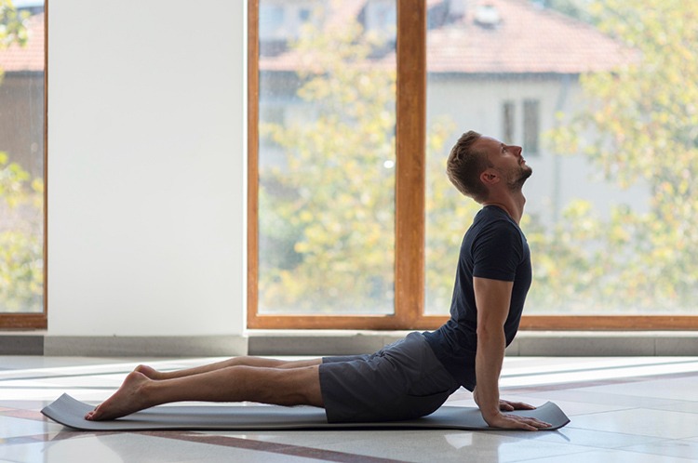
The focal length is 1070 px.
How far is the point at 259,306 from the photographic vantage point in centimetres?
672

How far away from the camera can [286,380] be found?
11.1 ft

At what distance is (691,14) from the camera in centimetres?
693

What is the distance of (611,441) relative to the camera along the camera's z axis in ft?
10.8

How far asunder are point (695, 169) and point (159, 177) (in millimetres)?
3434

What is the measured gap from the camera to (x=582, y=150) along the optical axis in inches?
271

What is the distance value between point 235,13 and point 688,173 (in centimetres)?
308

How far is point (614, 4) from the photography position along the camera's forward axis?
6.89m

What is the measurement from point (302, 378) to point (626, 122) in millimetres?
4201

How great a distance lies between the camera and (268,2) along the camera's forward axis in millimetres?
6777

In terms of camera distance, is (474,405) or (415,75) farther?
(415,75)

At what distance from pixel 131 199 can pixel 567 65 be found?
9.50 feet

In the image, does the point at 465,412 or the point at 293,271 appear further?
the point at 293,271

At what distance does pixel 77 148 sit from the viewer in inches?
253

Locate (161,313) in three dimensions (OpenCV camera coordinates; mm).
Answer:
(-1132, 497, 6445)

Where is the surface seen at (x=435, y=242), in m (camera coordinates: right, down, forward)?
(0.55, 0.07, 6.80)

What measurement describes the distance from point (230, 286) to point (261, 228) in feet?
1.63

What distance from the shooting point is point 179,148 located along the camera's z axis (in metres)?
6.43

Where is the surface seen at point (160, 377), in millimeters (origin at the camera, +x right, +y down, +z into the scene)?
(-622, 484, 3525)

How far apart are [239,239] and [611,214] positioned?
2.40 metres

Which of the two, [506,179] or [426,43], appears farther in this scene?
[426,43]
